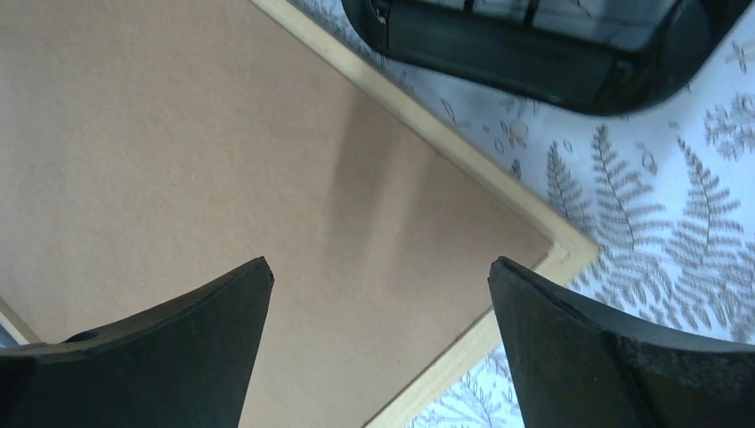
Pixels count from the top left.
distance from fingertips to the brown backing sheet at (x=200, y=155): 146 mm
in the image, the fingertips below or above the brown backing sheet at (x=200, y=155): below
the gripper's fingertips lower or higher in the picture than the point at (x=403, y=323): higher
